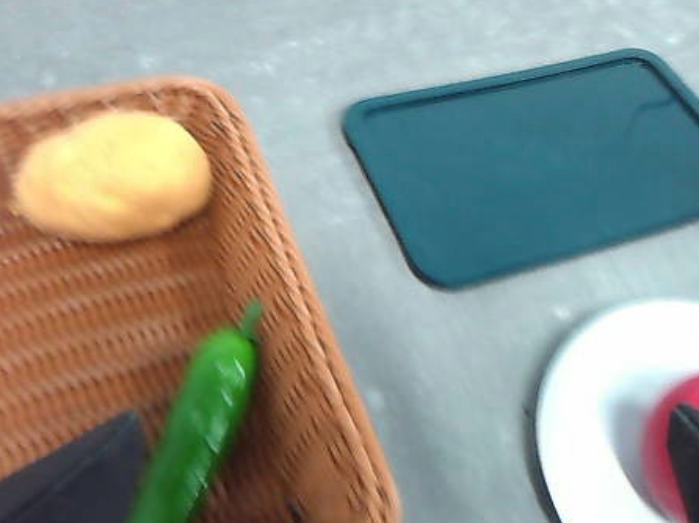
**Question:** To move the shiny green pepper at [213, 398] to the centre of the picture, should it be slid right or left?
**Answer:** Right.

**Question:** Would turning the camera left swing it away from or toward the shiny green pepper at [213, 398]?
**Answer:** Toward.

